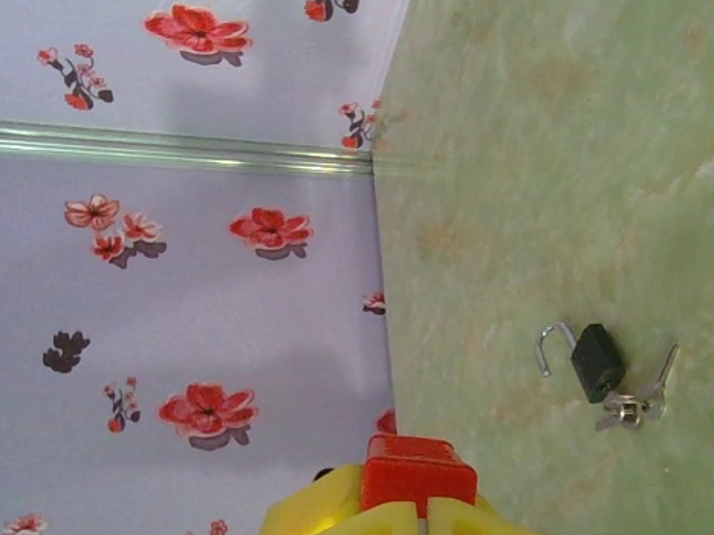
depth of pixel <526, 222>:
39.2 cm.
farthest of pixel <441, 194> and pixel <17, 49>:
Pixel <17, 49>.
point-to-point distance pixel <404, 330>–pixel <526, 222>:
31.0 cm.
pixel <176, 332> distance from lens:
80.1 cm.
